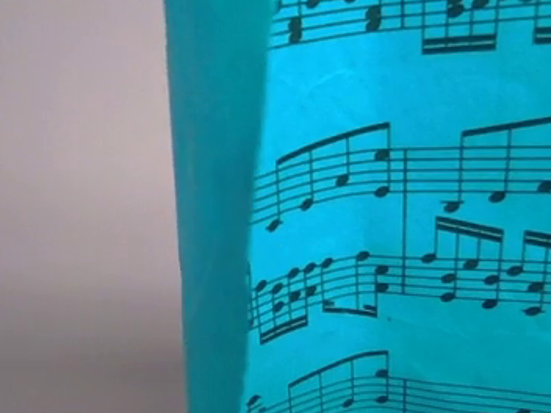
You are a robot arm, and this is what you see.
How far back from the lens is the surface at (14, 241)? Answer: 61.7 cm.
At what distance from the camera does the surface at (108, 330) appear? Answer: 64.0 cm.
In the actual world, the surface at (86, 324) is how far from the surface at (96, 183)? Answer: 15.1 cm.
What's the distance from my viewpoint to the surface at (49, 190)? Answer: 62.6 cm.
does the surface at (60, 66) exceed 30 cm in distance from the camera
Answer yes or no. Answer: Yes.
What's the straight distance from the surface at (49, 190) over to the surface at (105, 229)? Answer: 7.2 cm.
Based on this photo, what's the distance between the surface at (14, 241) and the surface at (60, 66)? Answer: 19.0 cm.
